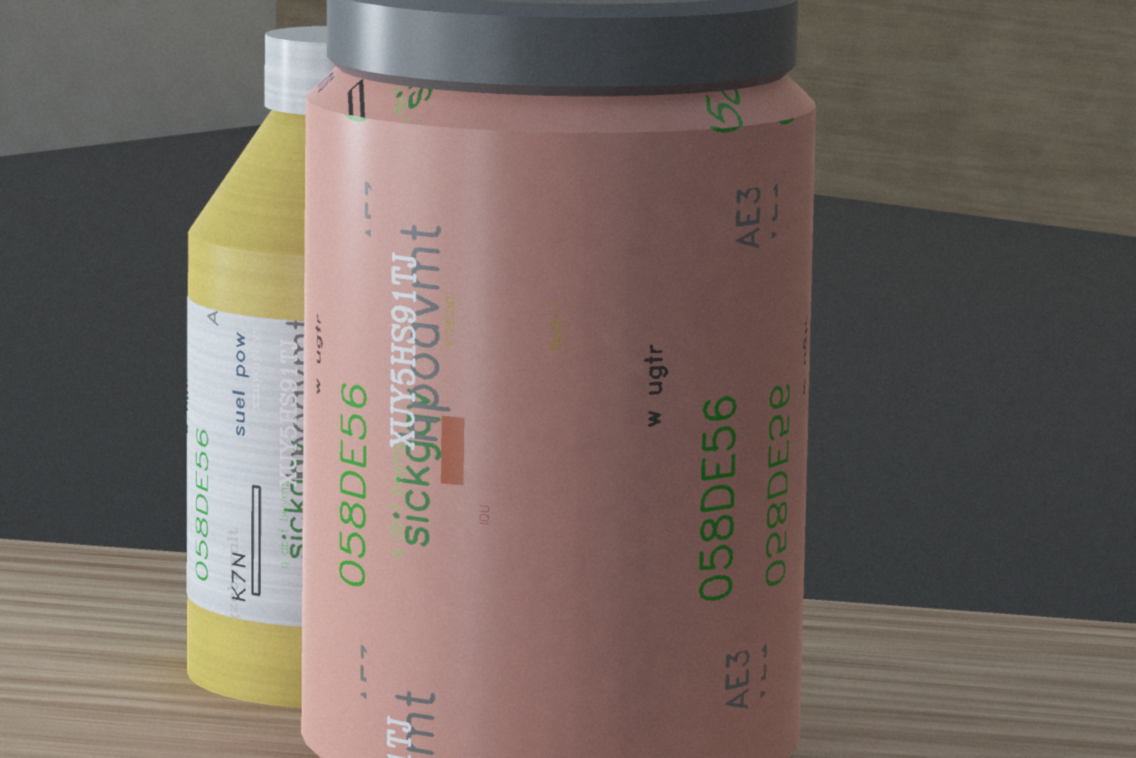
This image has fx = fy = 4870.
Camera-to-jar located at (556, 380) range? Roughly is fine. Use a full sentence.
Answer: The camera depth at the jar located at (556, 380) is 78 cm.
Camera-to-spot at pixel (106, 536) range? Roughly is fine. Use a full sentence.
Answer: The camera depth at the spot at pixel (106, 536) is 287 cm.
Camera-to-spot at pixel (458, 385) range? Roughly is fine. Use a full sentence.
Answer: The camera depth at the spot at pixel (458, 385) is 79 cm.
